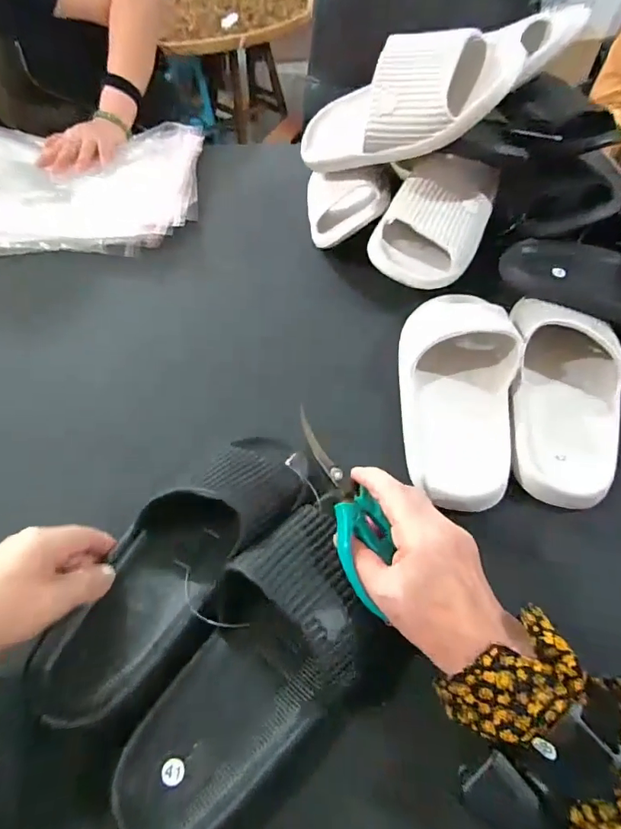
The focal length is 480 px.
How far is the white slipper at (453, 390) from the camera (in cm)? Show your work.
Opposite edges: (460, 295), (460, 512)
Actual span parallel to the image plane ≈ 21.2 cm
Span in pixels = 512 − 295 = 217 px
Distance from the camera = focal length × actual span ÷ span in pixels = 480 × 21.2 ÷ 217 = 46.9 cm
